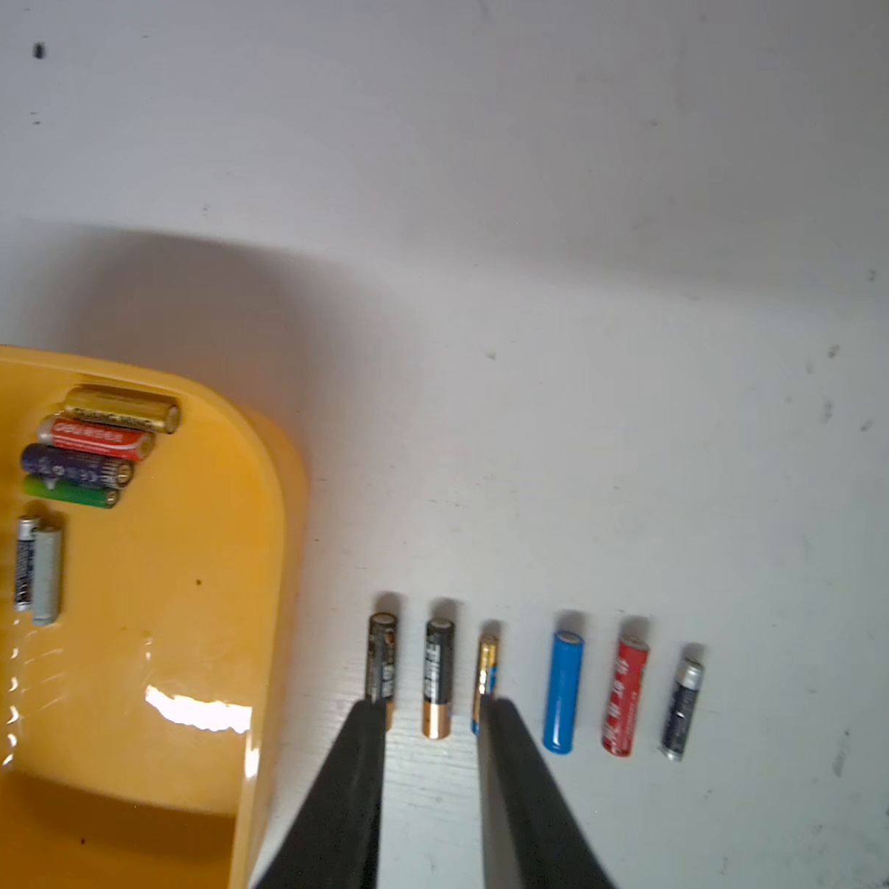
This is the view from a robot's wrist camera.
**The grey battery seen at (688, 671): nearer than 40 cm to the end effector's fingertips?**
yes

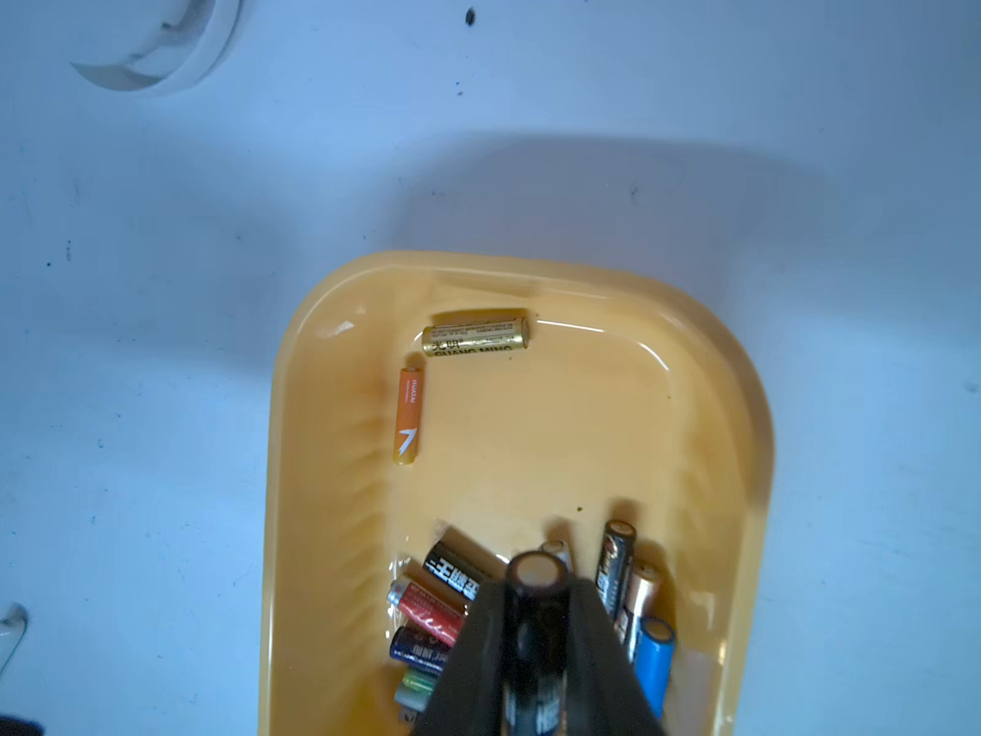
**The blue battery seen at (658, 640): nearer than 24 cm to the end effector's fingertips?**
yes

